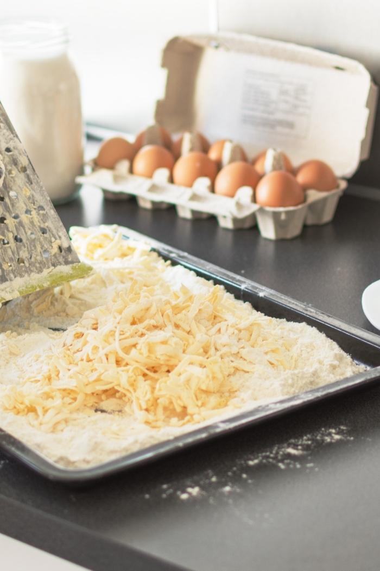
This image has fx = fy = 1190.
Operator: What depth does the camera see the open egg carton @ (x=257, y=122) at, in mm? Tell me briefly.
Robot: 1175 mm, roughly.
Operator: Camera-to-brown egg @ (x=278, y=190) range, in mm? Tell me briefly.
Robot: Maybe 1045 mm.
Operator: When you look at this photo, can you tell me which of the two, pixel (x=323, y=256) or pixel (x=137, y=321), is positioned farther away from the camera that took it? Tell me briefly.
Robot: It would be pixel (x=323, y=256).
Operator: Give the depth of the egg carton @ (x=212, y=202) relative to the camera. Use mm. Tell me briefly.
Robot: Roughly 1084 mm from the viewpoint.
